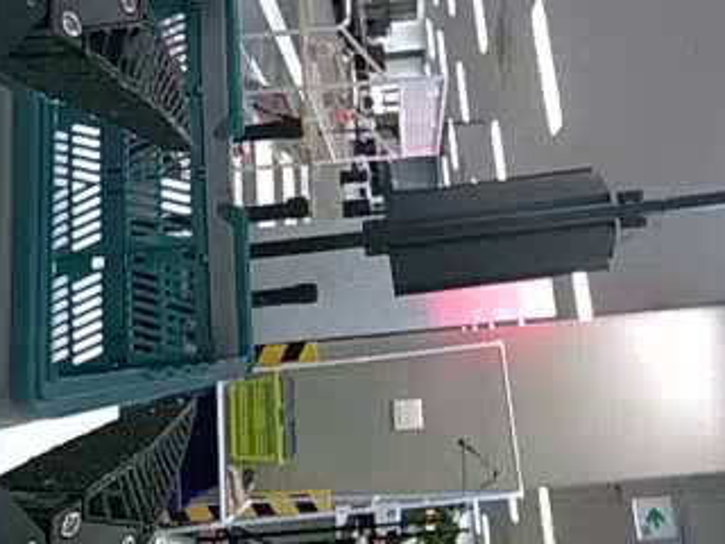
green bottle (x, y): not found
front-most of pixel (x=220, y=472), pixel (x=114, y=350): pixel (x=114, y=350)
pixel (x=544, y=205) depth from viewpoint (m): 1.46
